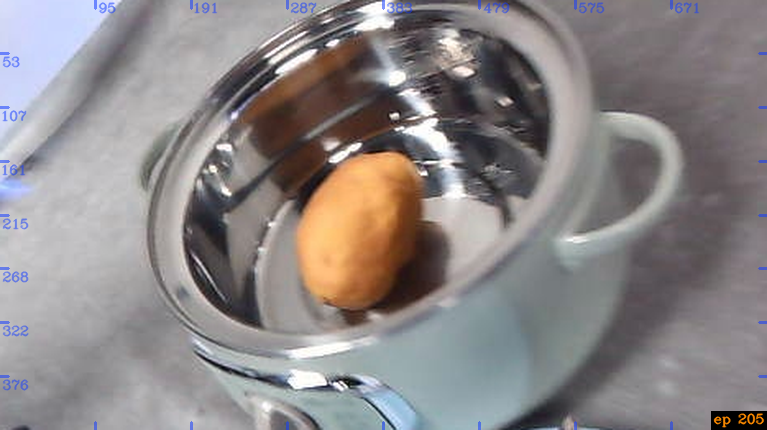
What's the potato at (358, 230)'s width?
approximately 67 mm
